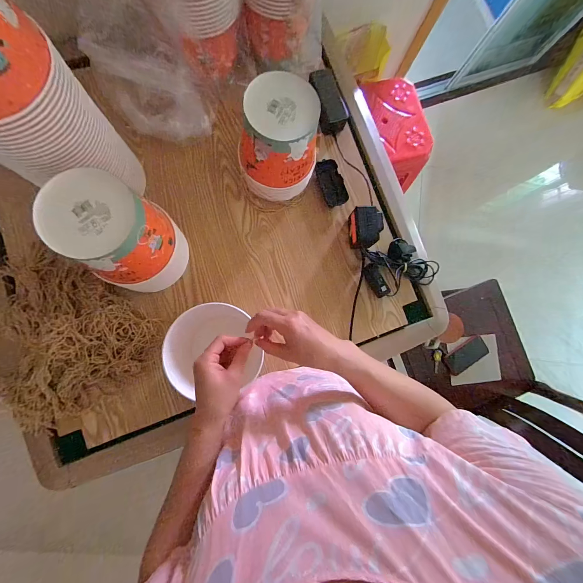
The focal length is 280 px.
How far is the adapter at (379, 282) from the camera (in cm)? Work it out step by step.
Endpoints: (367, 263), (383, 296)
Real span ~ 8.3 cm
Span in the image = sqrt((383 - 367)**2 + (296 - 263)**2) = 37 px
Distance from the camera = focal length * real span / span in the image = 280 * 8.3 / 37 = 62.8 cm
